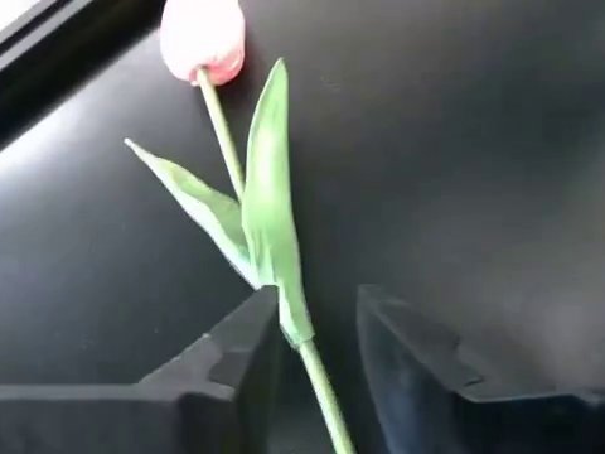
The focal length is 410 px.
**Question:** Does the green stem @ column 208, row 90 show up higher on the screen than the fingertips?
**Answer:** yes

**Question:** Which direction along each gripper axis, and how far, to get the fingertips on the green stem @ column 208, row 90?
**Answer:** left: 1.6 inches, then up: 2.1 inches, then forward: 3.2 inches

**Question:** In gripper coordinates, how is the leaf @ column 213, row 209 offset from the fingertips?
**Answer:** left: 1.5 inches, then up: 0.4 inches, then forward: 2.1 inches

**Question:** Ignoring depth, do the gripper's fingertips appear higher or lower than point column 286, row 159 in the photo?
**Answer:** lower

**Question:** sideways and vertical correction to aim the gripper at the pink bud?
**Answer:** left: 1.7 inches, then up: 2.9 inches

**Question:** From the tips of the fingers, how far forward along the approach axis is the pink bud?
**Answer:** 3.2 inches

